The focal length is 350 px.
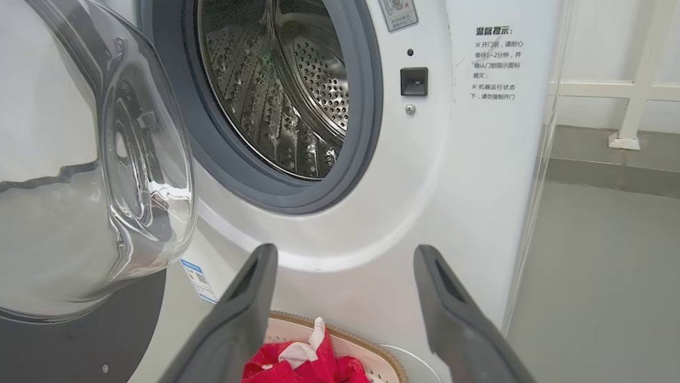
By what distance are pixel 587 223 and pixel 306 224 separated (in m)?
0.713

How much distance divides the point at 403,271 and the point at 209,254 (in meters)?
0.363

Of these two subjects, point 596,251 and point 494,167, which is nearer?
point 494,167

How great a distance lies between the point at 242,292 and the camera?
0.082m

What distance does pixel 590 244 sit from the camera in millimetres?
743

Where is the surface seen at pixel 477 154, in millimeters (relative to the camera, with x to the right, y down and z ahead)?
(105, -29, 270)

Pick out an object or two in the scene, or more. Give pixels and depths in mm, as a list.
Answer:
- basket [397,381]: 414 mm

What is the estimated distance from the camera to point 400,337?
0.430 m

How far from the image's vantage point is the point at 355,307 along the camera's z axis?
17.55 inches

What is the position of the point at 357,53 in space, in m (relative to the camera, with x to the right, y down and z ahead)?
(0.014, -0.117, 0.296)

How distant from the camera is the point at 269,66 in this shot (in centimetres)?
67.1

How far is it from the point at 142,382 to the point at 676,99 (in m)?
1.297

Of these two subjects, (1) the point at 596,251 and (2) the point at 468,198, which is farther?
(1) the point at 596,251

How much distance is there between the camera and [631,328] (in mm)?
562

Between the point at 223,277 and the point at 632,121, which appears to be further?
the point at 632,121

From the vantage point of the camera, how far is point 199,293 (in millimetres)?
708

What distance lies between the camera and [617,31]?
0.844 metres

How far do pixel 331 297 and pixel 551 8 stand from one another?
15.17 inches
